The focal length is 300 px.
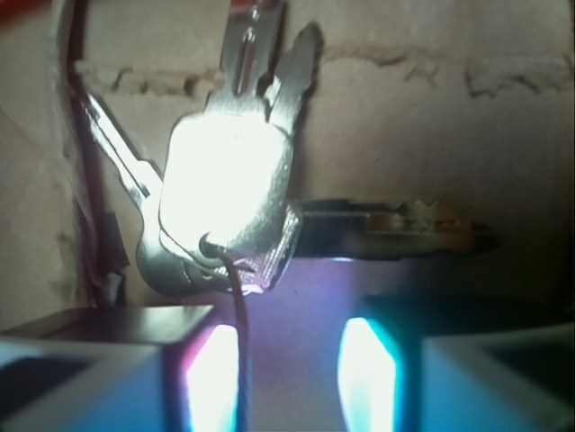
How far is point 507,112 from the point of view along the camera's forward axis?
5.0 centimetres

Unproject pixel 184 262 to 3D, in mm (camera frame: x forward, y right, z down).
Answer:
(64, -19, 9)

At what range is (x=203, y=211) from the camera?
5.8cm

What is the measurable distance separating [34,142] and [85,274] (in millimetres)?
34

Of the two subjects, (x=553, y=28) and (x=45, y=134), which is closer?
(x=553, y=28)

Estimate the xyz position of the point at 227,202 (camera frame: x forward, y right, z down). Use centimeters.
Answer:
(5.7, -0.9, -0.4)

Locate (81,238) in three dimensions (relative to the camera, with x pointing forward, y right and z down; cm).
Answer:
(6.3, -4.2, 0.4)

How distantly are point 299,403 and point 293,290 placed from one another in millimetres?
31

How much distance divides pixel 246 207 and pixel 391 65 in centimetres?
3.7

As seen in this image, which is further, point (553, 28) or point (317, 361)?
point (317, 361)

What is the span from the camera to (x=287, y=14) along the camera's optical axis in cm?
5.3

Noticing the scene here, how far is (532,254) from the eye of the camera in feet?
0.179

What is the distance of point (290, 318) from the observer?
0.221 feet

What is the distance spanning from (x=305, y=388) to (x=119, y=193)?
64 mm

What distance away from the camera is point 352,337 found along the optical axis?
6.4 cm

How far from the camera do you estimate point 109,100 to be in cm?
6.2

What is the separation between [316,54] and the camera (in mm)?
53

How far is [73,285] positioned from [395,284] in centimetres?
6.9

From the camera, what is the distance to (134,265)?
0.070 metres

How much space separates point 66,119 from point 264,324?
6.3cm
